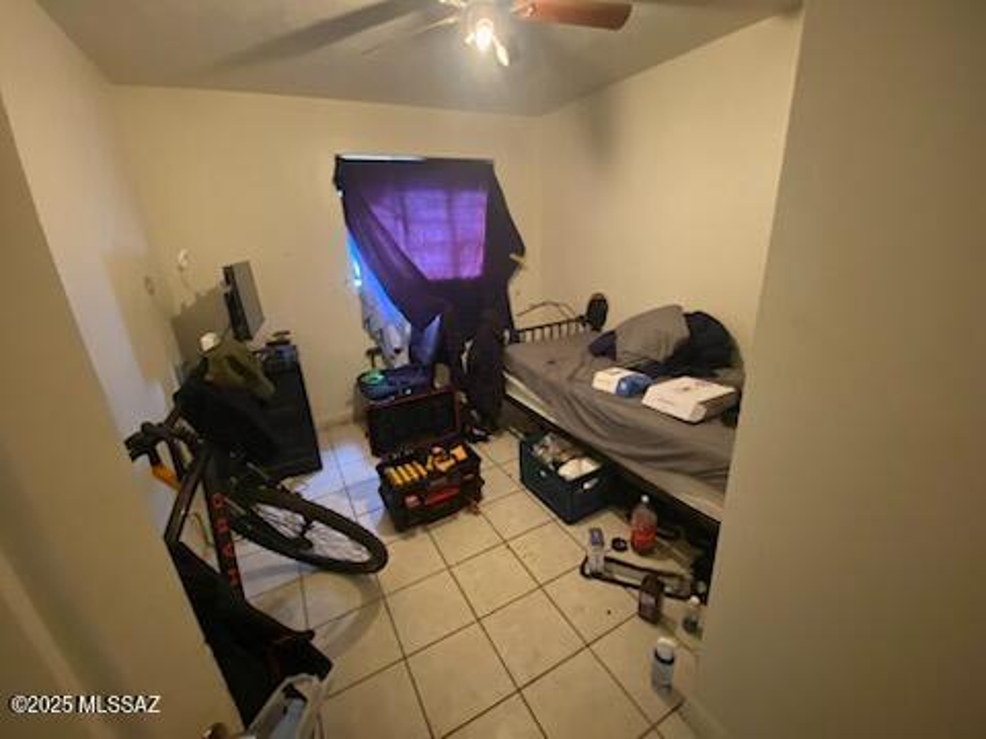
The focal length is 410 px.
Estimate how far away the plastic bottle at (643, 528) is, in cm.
189.8
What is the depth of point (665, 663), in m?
1.36
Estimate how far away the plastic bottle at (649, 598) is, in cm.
162.2
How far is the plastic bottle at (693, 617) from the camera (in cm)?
156.7
